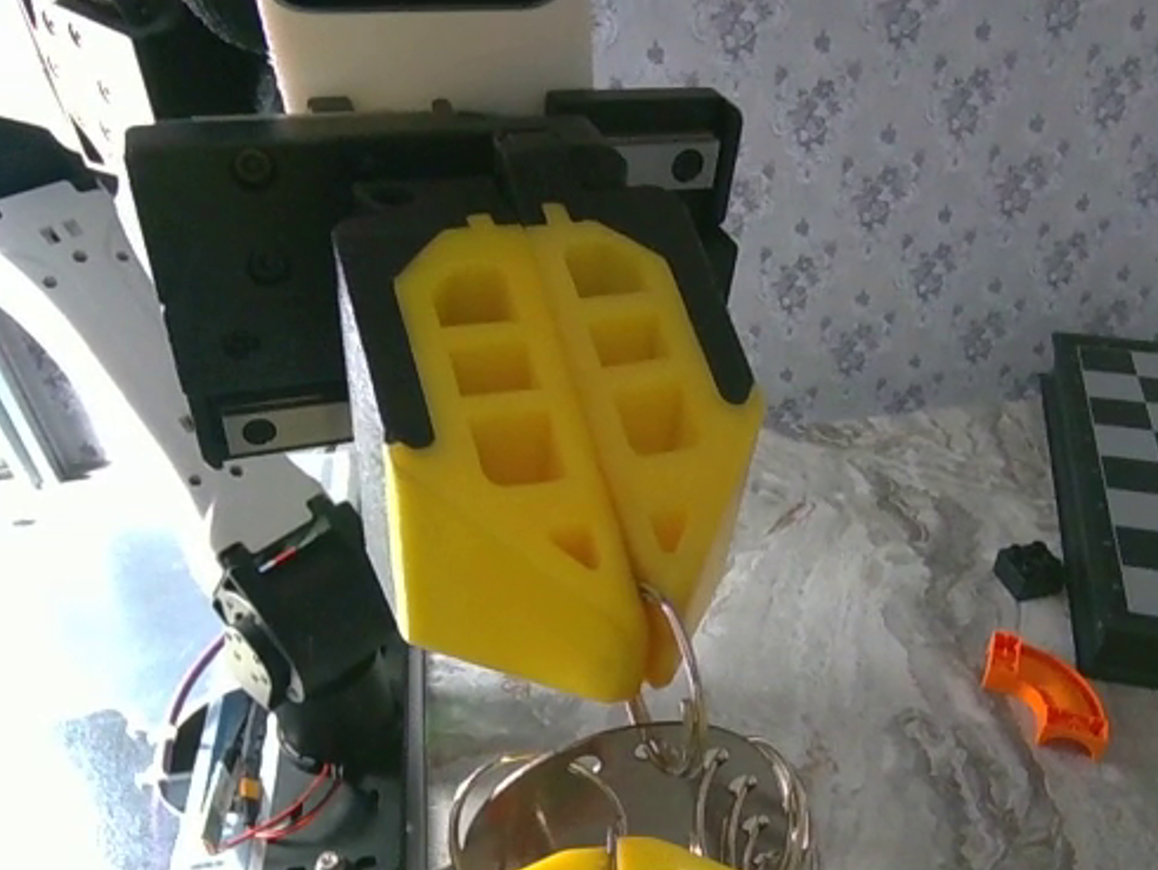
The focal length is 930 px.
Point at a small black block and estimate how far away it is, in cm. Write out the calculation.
Pixel: (1026, 570)
Opposite edges: (997, 578), (1062, 565)
Size in pixels = √((1062 − 997)² + (578 − 565)²) = 66 px
Actual size ≈ 4.1 cm
Distance from the camera = focal length × actual size / size in pixels = 930 × 4.1 / 66 = 57.8 cm
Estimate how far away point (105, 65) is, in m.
0.233
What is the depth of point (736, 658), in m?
0.563
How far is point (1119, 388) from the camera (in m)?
0.706
